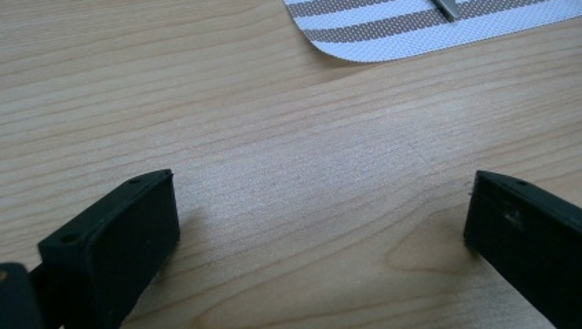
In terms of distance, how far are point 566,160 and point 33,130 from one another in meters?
0.205

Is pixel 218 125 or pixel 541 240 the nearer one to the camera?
pixel 541 240

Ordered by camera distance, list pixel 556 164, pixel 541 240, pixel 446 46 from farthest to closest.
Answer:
pixel 446 46
pixel 556 164
pixel 541 240

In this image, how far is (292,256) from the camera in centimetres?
9.6

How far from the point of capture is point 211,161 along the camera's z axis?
11.1 centimetres

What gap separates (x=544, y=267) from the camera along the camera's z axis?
2.49 inches

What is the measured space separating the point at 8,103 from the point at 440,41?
0.188 metres

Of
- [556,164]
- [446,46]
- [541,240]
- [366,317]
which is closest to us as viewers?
[541,240]

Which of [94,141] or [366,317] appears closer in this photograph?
[366,317]

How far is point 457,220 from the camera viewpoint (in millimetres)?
101

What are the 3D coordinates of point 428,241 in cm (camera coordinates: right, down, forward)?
(4.5, 2.5, 9.8)

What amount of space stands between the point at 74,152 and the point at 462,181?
14.4 cm

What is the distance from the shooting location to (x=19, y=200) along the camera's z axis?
0.340 feet

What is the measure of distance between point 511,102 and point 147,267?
5.75 inches

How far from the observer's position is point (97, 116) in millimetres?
119

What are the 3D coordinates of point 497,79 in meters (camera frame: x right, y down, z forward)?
(0.090, -0.037, 0.129)

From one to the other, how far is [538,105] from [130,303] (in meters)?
0.160

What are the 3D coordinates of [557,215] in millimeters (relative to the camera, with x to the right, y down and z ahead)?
(54, 10, 60)

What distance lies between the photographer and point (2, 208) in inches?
4.02

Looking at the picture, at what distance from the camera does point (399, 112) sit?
121 mm

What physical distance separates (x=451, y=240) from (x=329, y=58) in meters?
0.088

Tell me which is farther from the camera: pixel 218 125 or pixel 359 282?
pixel 218 125

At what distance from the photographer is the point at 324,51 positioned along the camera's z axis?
0.126 m
